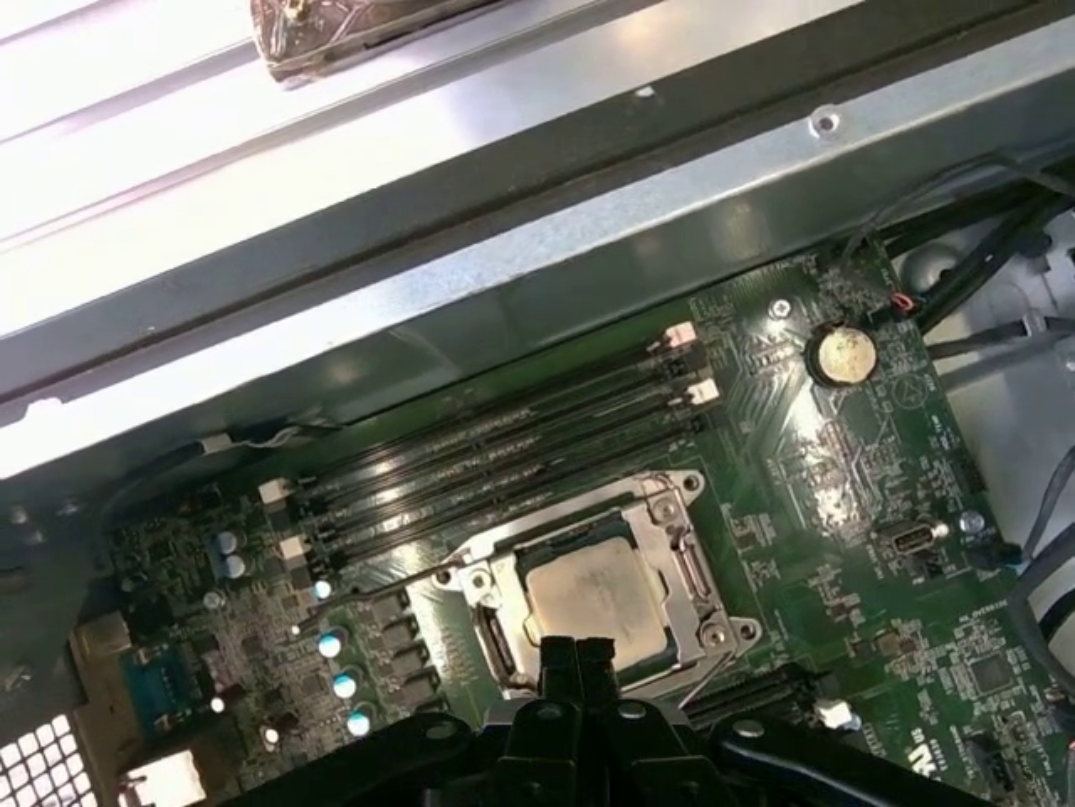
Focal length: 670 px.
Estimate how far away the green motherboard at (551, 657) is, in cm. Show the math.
Actual size ≈ 28.3 cm
Edge pixels: (234, 765), (988, 509)
Size in the image = √((988 − 234)² + (765 − 509)²) = 796 px
Distance from the camera = focal length × actual size / size in the image = 670 × 28.3 / 796 = 23.8 cm
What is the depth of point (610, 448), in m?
0.236
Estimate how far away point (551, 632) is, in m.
0.228
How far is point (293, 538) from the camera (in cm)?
22.2
